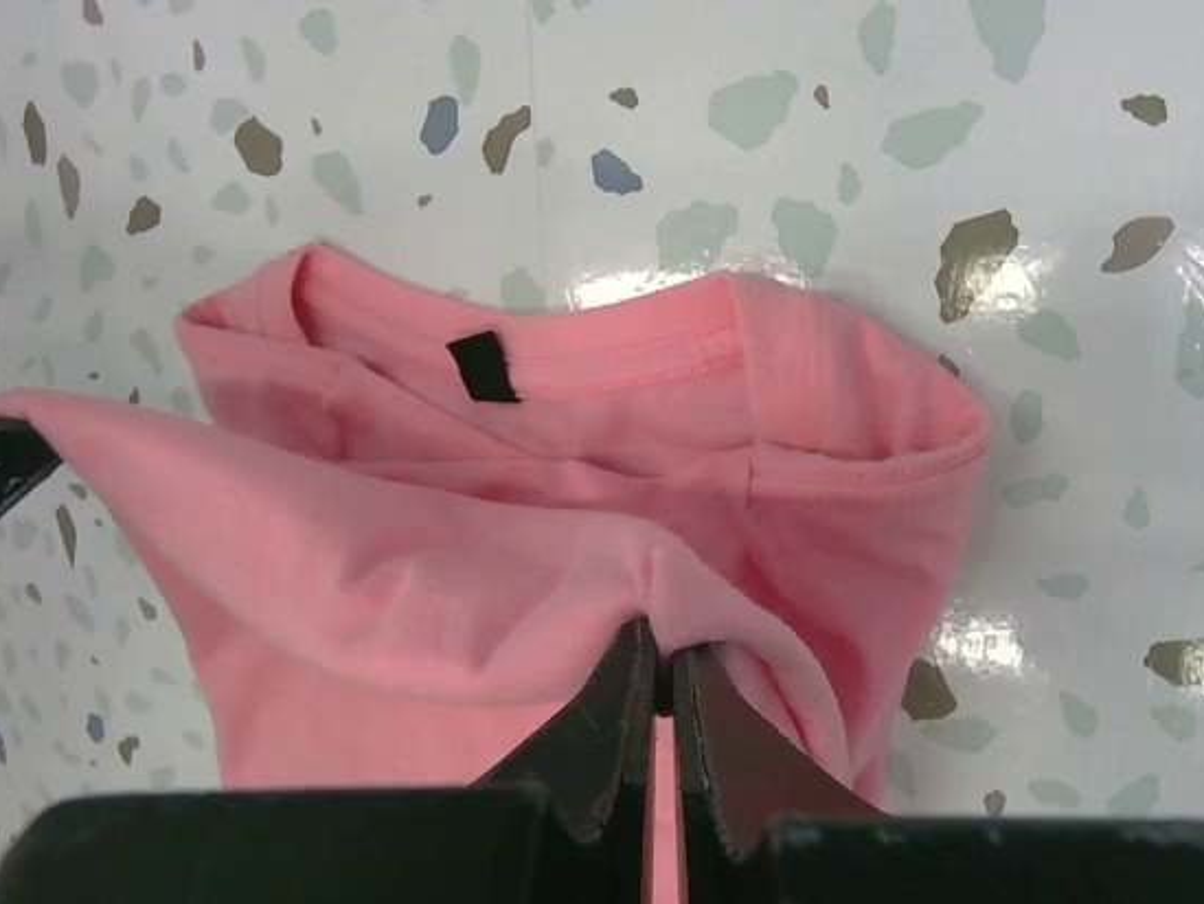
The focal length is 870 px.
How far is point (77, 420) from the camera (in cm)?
19.8
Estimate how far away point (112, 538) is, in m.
0.34
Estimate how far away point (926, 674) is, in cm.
21.5
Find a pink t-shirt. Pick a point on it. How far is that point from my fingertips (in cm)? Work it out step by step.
Where the fingertips would meet: at (665, 644), depth ≈ 14.9 cm
Pink t-shirt: at (395, 560), depth ≈ 17.9 cm
Ahead = object depth - fingertip depth = 17.9 - 14.9 = 3.0 cm
Right of the fingertips ≈ -5.6 cm
Down from the fingertips ≈ -1.4 cm
Total distance = sqrt(ahead^2 + right^2 + down^2) = sqrt(3.0^2 + (-5.6)^2 + (-1.4)^2) = 6.5 cm
